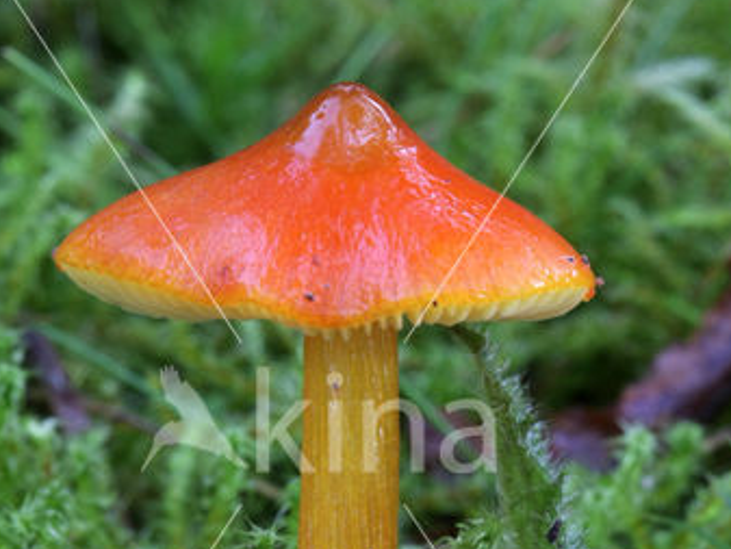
Relative to the camera, the mushroom sits at a depth of 0.13 meters.
The orange mushroom cap is at a depth of 0.13 meters.
The distance of the spot at pixel [356, 259] from the spot at pixel [372, 487] is about 0.02 meters.
The camera's distance to the spot at pixel [356, 259] comes out to 0.13 meters.
The camera sees the spot at pixel [441, 224] at a depth of 0.14 meters.
From where the picture was taken, the spot at pixel [257, 209] is about 0.14 meters away.
By my estimate, the spot at pixel [372, 487] is 0.15 meters from the camera.
